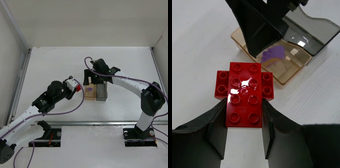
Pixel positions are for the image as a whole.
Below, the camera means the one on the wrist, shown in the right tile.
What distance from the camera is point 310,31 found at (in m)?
0.341

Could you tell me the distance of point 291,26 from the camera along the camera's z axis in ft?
1.166

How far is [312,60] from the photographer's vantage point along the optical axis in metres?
0.326

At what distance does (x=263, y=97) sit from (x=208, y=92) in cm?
24.0

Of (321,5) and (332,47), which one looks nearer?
(332,47)

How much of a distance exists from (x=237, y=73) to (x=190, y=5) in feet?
1.349

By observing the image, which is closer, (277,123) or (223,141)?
(277,123)

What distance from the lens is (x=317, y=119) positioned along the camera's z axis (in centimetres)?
29.5

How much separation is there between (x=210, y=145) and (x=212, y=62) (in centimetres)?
31.1

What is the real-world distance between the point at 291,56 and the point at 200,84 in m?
0.239

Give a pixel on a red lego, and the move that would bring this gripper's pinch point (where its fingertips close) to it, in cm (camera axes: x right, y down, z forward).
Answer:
(244, 94), offset (0.2, -0.8, -2.2)

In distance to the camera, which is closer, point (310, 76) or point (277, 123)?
point (277, 123)

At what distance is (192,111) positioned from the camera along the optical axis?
0.335 metres

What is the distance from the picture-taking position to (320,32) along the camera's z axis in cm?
31.9

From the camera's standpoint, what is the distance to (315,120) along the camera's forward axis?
295 millimetres

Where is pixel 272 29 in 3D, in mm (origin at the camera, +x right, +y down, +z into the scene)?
(17, -56, 142)

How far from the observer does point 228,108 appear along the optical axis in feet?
0.397

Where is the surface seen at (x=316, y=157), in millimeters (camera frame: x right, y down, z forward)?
(13, 16, 31)
